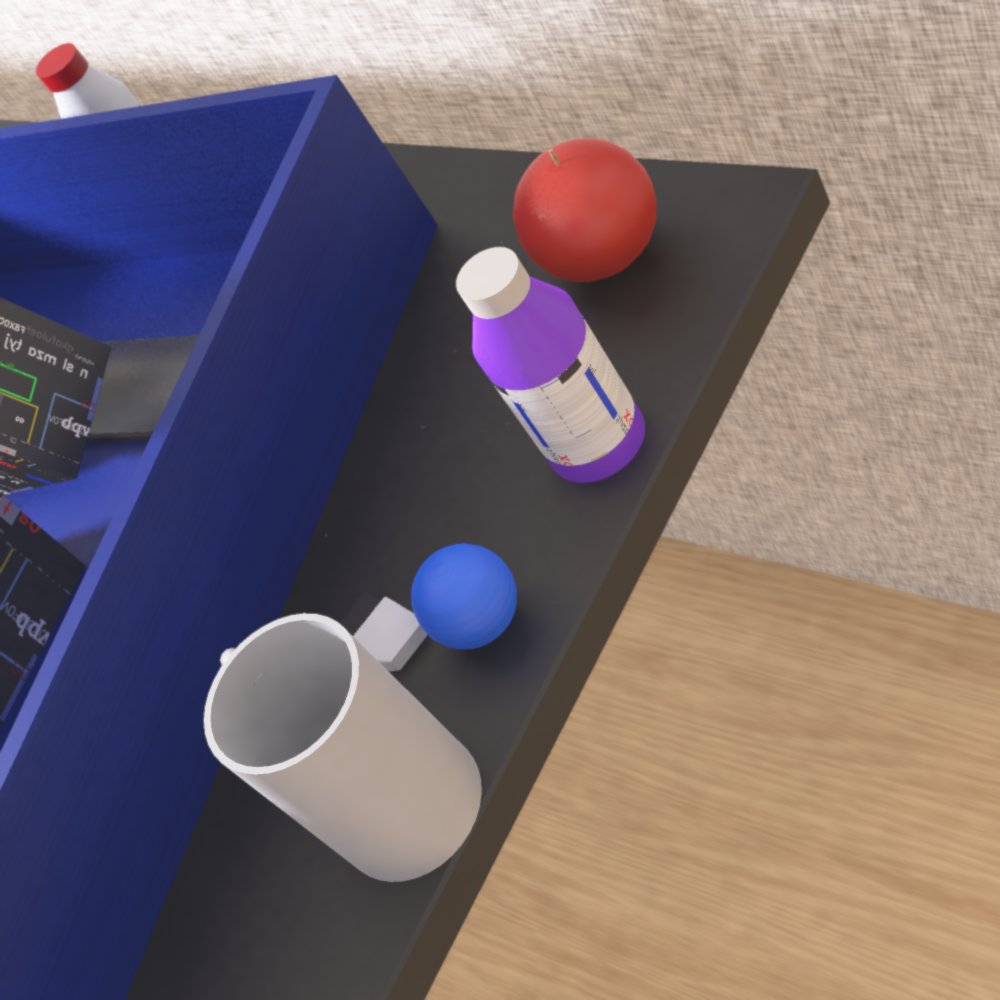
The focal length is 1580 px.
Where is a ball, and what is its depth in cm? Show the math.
Position in the image: (464, 596)
Opposite edges: (412, 596), (516, 596)
Apparent size = 516 - 412 = 104 px
Real size ≈ 4.7 cm
Distance from the camera = focal length × real size / apparent size = 1580 × 4.7 / 104 = 71.4 cm
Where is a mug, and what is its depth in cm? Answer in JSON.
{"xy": [361, 767], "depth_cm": 62.5}
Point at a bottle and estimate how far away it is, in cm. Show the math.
Position in the image: (549, 368)
Opposite edges: (501, 393), (592, 333)
Apparent size = √((592 - 501)² + (393 - 333)²) = 109 px
Real size ≈ 5.0 cm
Distance from the camera = focal length × real size / apparent size = 1580 × 5.0 / 109 = 72.5 cm
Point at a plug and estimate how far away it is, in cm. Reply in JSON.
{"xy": [384, 630], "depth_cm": 76.0}
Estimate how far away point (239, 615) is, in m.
0.785
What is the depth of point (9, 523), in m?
0.849
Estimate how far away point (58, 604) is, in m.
0.880
